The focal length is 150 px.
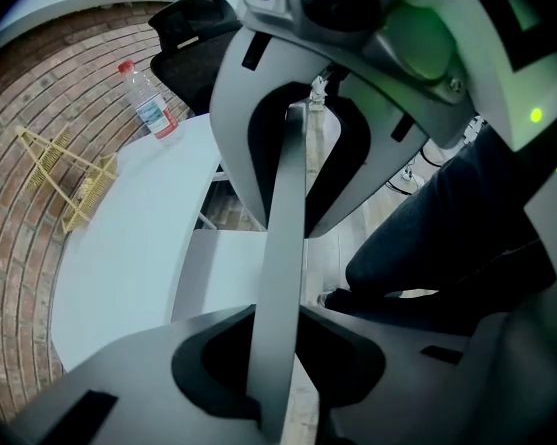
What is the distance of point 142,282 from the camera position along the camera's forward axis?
15.6cm

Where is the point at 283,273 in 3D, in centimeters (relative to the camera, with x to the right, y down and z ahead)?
(0.2, 2.3, 6.7)

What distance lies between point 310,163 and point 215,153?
1.16m

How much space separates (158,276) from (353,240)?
3.199 feet

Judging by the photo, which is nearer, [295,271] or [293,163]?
[295,271]

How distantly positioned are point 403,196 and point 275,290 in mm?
1418

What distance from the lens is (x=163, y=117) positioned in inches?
9.62

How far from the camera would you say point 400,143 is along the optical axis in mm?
55

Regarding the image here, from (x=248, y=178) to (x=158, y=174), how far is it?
297mm

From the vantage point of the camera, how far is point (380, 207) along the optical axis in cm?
99.9

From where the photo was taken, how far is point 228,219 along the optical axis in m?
1.08

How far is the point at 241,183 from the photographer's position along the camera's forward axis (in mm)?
87

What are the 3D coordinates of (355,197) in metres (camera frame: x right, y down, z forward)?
(0.043, -0.014, 0.080)

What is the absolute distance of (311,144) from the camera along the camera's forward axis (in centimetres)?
142.7

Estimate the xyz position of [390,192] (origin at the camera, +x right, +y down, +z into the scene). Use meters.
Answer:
(0.893, -0.249, 1.055)

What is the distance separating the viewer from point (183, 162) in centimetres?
26.1

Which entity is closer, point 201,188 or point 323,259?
point 201,188

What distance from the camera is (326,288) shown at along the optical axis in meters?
0.79

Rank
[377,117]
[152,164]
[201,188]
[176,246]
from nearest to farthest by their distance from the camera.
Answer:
[377,117]
[176,246]
[201,188]
[152,164]

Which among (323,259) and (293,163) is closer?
(293,163)

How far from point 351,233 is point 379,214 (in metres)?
0.28

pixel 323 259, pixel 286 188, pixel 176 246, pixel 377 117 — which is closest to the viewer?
pixel 377 117

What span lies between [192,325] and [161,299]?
0.15m
